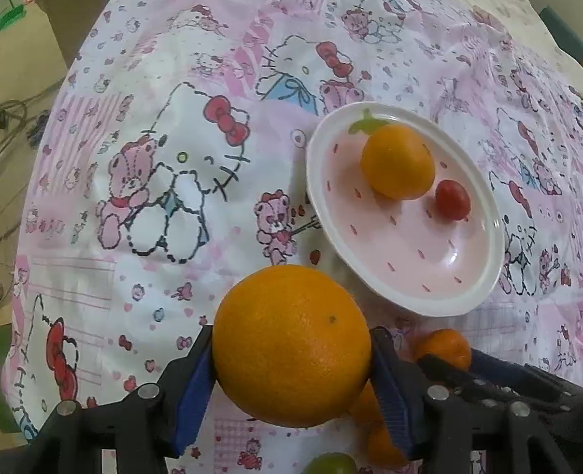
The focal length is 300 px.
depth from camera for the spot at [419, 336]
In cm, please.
about 20.2 centimeters
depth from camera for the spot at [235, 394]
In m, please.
about 0.091 meters
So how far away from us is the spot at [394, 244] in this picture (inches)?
about 8.9 inches
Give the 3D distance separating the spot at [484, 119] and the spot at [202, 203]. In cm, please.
about 37.2 centimeters
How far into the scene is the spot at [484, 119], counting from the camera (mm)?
about 320 millimeters
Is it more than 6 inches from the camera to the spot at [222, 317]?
no
